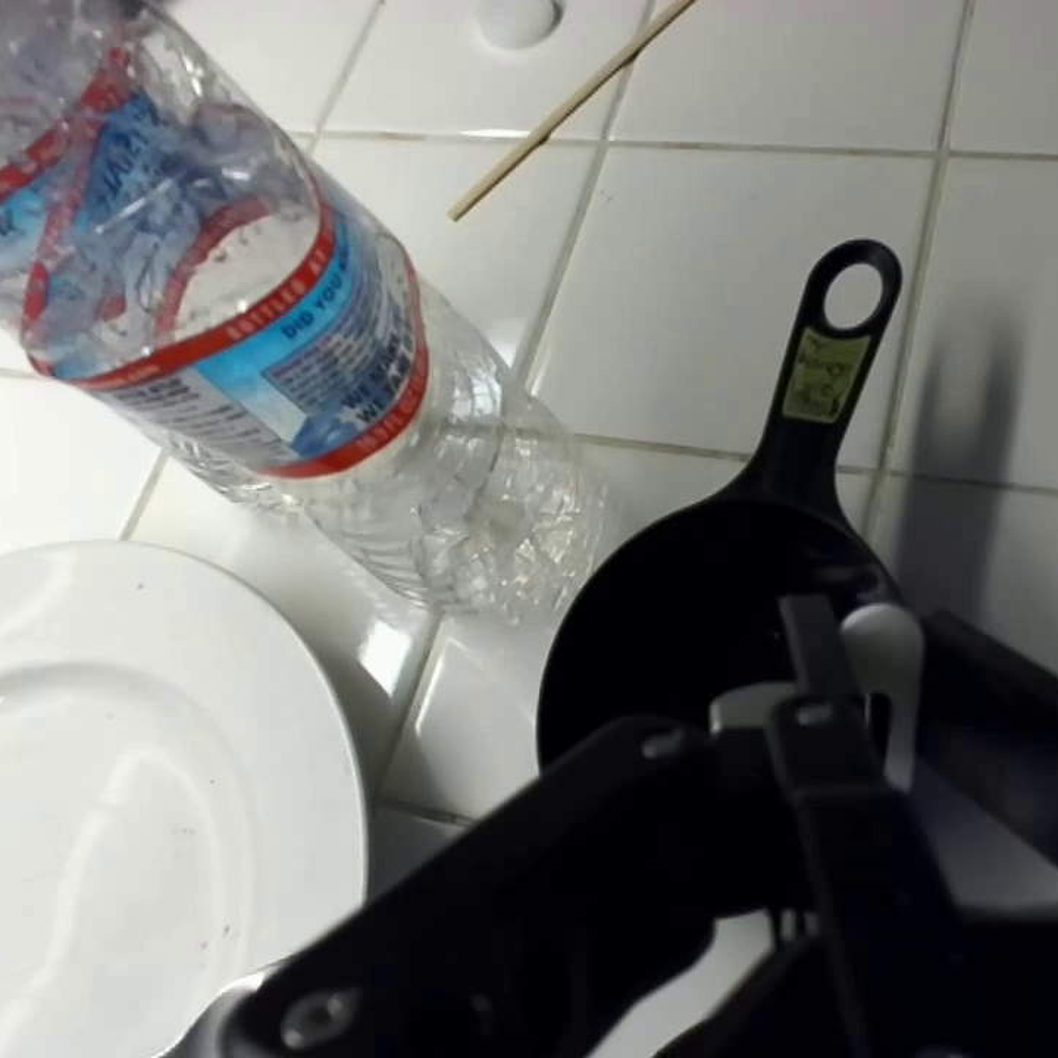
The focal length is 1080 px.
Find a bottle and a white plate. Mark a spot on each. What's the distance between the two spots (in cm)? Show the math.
Bottle: pixel (200, 284), depth ≈ 16.4 cm
White plate: pixel (56, 805), depth ≈ 28.9 cm
Gap across the image ≈ 14.6 cm
Depth gap = 28.9 - 16.4 = 12.5 cm
Straight-line distance = √(gap across the image² + depth gap²) = √(14.6² + 12.5²) = 19.2 cm
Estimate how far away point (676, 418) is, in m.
0.31
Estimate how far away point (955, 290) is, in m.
0.31
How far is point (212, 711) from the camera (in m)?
0.28
